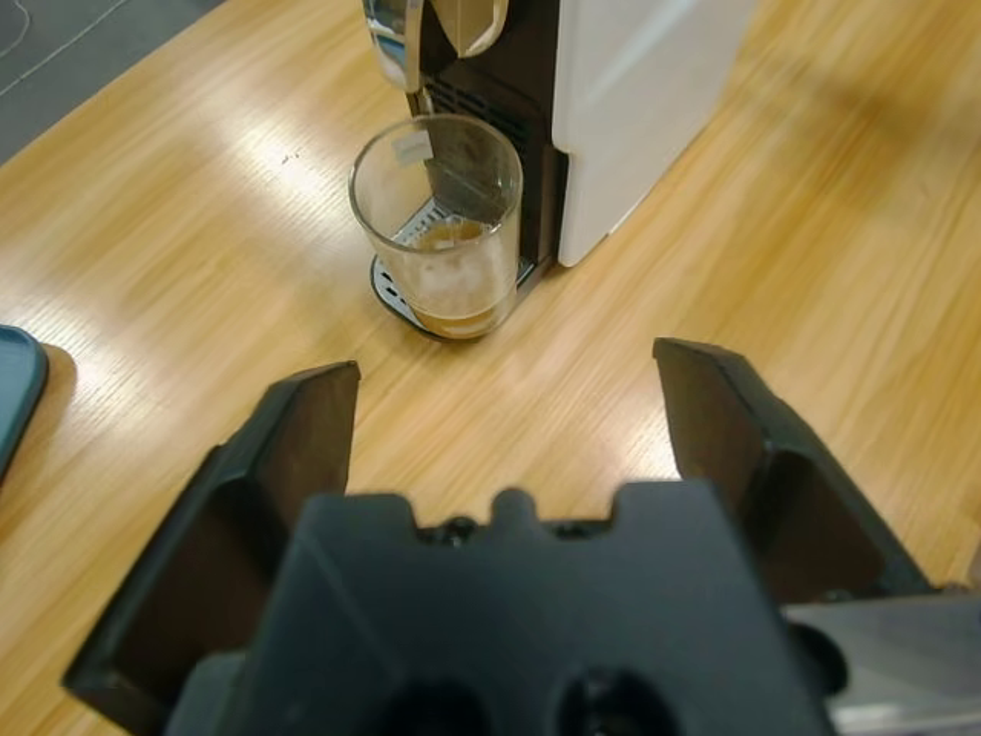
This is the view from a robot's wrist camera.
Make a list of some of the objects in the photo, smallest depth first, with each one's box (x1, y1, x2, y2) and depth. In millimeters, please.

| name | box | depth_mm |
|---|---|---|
| white coffee machine | [363, 0, 754, 290] | 181 |
| clear glass cup | [349, 113, 523, 339] | 212 |
| blue tray | [0, 325, 48, 480] | 283 |

